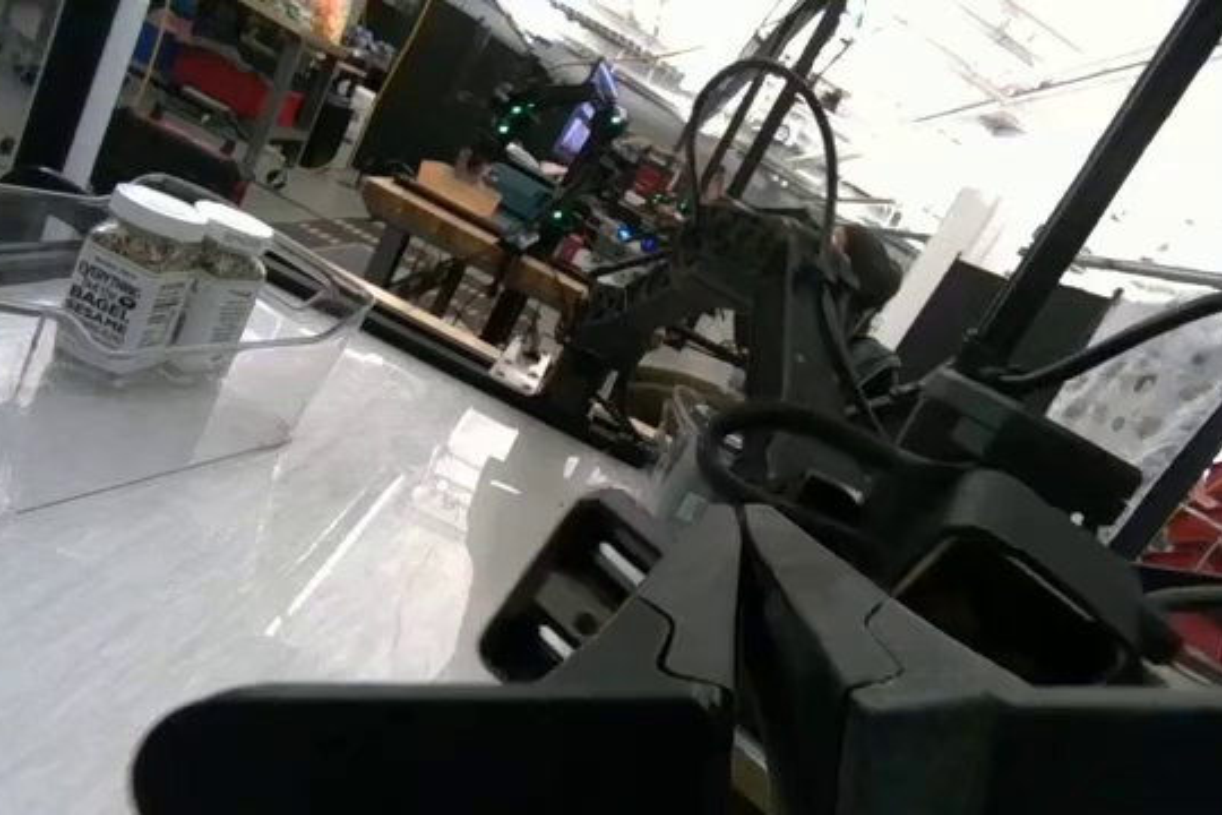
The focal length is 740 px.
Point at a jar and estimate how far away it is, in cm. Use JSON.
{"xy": [136, 263], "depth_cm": 40.6}
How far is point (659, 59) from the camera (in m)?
4.374
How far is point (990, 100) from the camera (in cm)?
439.2
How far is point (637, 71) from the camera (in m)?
4.438
